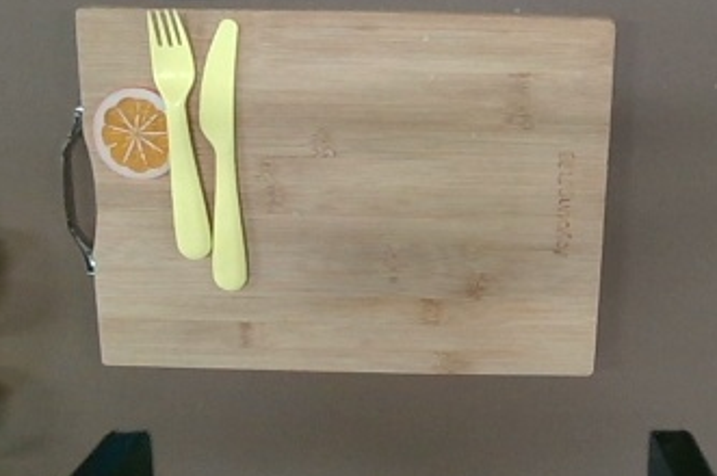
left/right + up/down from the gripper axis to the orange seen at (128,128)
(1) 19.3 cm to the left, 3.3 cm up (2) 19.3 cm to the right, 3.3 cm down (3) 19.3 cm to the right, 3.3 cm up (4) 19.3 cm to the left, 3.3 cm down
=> 1
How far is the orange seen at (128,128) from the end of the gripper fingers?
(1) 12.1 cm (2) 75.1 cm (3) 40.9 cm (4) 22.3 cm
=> 3
